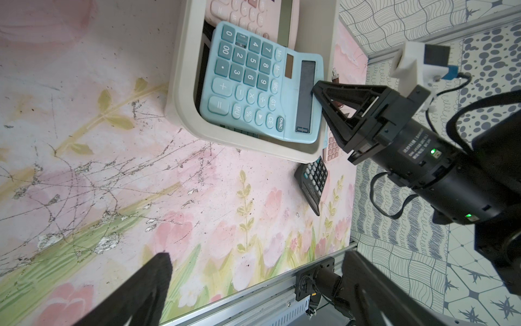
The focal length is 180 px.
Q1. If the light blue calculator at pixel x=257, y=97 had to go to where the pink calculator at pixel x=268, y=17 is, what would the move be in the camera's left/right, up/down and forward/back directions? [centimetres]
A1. Right 1.7cm / up 13.1cm / forward 5.0cm.

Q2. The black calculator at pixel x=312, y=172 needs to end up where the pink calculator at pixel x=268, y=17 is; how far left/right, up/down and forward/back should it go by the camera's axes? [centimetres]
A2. Left 12.7cm / up 23.7cm / back 20.0cm.

